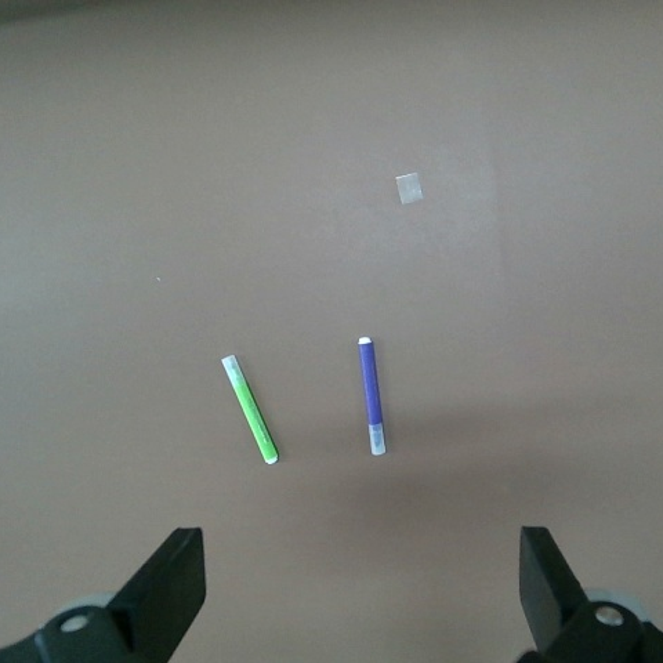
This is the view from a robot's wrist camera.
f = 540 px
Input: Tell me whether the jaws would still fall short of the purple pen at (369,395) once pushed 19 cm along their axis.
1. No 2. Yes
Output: 2
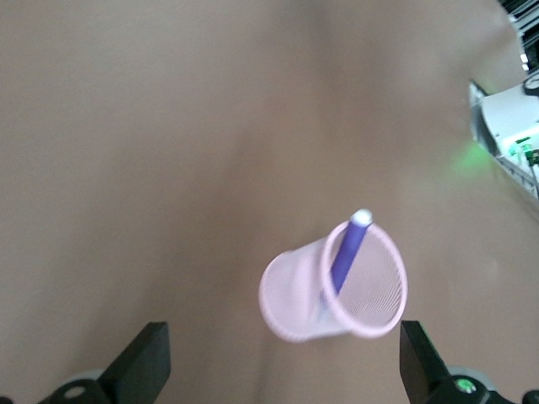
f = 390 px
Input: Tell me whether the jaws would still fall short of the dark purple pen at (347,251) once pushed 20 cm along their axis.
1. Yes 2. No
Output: 2
